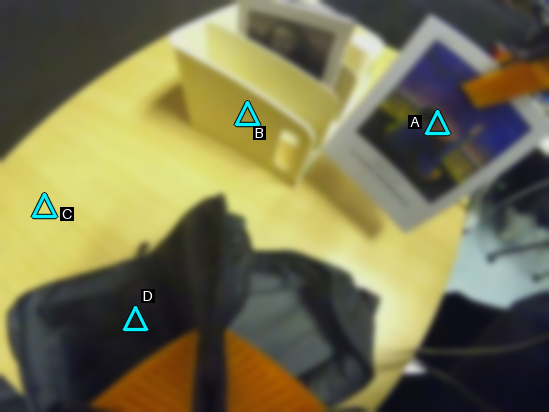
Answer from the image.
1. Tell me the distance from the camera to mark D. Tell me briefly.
Roughly 27.4 centimeters from the viewpoint.
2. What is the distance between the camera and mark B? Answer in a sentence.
That's 36.1 centimeters.
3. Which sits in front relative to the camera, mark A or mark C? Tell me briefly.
Closer: mark A
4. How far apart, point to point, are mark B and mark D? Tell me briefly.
Roughly 30.9 centimeters in a straight line.
